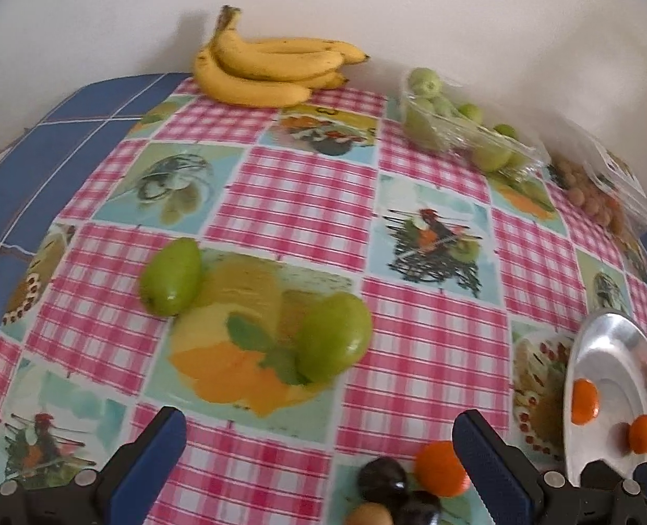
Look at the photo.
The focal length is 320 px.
[INFO] the small brown fruit near column 368, row 523 distance from lens: 120 millimeters
[INFO] camera-to-table near column 291, row 199 distance: 271 millimeters
[INFO] point column 419, row 66 z-depth: 383 millimeters
[INFO] point column 441, row 447 depth (from camera): 145 millimeters
[INFO] more distant of point column 283, row 82 / point column 306, row 491: point column 283, row 82
